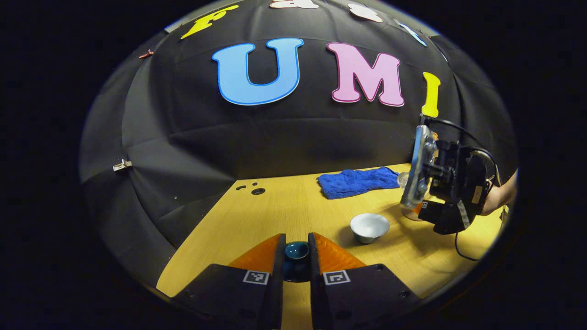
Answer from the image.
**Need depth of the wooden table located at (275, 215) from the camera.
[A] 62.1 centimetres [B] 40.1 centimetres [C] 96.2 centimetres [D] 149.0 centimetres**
B

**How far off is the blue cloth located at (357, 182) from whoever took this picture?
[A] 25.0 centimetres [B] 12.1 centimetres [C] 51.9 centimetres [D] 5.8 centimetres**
C

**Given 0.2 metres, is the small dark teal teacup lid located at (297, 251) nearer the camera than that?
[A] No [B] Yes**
B

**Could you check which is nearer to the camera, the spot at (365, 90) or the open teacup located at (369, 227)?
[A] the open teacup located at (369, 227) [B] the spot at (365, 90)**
A

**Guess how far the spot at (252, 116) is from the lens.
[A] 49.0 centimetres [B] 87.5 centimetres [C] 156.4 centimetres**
A

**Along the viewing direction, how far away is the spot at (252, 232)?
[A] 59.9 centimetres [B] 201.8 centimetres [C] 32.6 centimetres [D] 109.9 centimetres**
C

